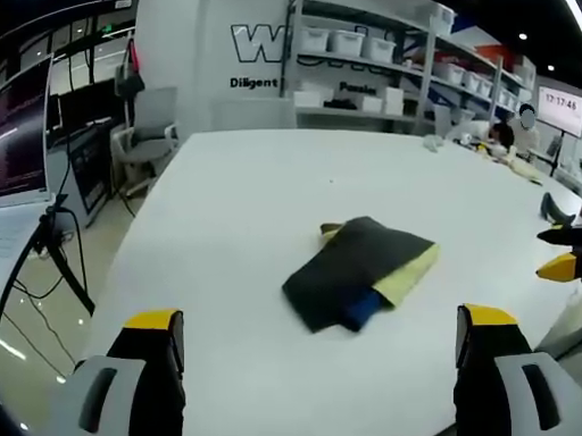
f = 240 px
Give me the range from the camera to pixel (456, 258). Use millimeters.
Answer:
380
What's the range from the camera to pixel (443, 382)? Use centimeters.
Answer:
19.5
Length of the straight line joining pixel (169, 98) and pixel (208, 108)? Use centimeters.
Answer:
62.9
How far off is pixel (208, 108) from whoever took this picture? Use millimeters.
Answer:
2365
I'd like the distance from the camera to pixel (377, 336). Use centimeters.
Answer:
26.5
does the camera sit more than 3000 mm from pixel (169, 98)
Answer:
no
